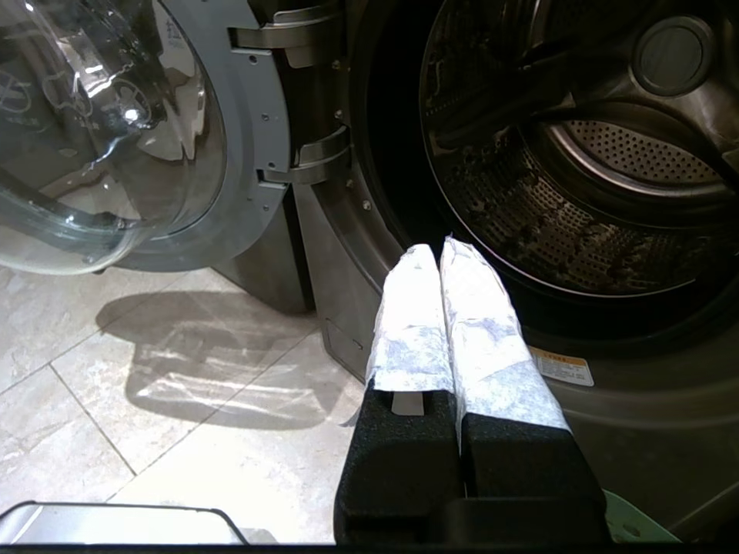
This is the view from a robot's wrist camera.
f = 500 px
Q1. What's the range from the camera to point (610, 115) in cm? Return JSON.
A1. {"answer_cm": 88.1}

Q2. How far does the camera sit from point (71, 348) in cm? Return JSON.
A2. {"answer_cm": 105.8}

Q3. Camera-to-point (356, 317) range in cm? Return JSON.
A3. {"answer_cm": 79.9}

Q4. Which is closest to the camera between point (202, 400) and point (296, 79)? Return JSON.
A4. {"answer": "point (296, 79)"}

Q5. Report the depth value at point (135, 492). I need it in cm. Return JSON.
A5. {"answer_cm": 85.6}

